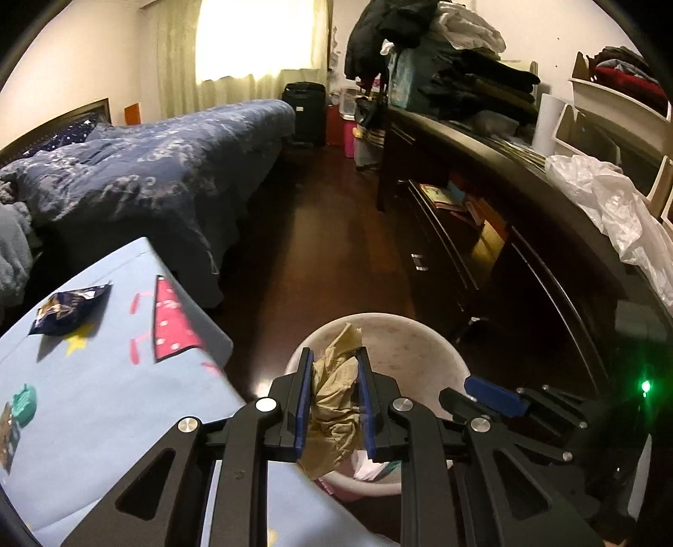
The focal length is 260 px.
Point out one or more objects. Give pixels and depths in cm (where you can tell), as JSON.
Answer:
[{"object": "crumpled tan paper", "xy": [335, 404], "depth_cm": 10.0}, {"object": "white bin", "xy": [442, 349], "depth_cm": 30.1}, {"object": "bench", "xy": [105, 400]}, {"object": "dark wrapper", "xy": [70, 309]}]

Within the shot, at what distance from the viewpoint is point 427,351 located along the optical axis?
1.069ft

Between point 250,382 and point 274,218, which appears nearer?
point 250,382

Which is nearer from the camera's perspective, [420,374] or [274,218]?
[420,374]

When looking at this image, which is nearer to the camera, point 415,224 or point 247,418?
point 247,418

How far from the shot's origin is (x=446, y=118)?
587mm

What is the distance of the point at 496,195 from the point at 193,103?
3.401 meters

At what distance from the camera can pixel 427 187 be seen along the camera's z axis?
826 millimetres

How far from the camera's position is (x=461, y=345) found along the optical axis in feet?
1.674

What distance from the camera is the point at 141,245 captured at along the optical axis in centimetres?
29.6

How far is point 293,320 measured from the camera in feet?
2.792

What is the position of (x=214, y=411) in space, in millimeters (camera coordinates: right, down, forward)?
(-83, 86, 154)

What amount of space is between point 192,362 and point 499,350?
0.469 meters

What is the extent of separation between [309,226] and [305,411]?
4.143ft

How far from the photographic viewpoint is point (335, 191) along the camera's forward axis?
1.630m

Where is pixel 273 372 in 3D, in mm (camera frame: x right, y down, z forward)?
(-169, 238, 707)

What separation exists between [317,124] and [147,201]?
8.021ft

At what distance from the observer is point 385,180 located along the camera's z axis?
1.246 m
